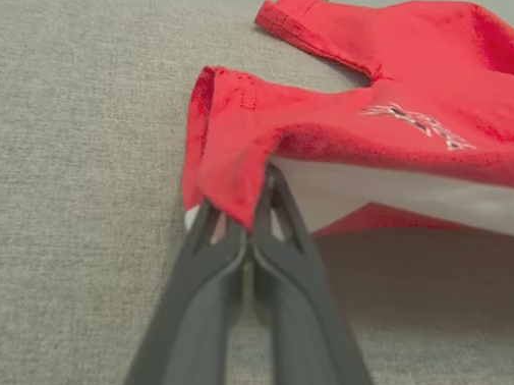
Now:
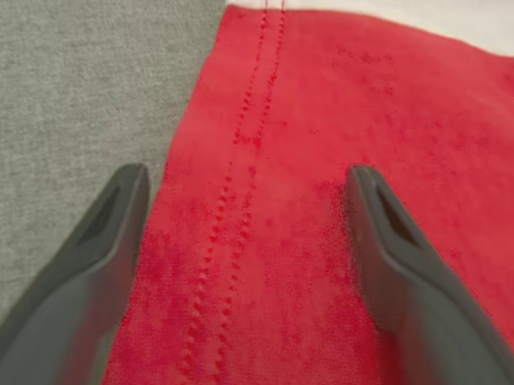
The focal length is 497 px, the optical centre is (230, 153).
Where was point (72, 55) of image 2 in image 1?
[223, 50]
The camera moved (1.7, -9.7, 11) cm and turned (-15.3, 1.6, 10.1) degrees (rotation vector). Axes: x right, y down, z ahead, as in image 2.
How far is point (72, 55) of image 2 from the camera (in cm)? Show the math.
Same point in image 1: (223, 50)
Lens distortion: small
Without the rotation = (223, 50) rotated by (15.3, -1.6, -10.1) degrees = (175, -95)
Parallax in y = -95 - 55 = -150 px
Pixels from centre = -95 - 153 = -248 px
Depth = (focal length × move down - pixels from centre × move ahead) / parallax = (497 × (-9.7) - (-248) × 11) / (-150) = (-4820.9 - (-2728)) / (-150) = -2092.9 / (-150) = 14.0 cm
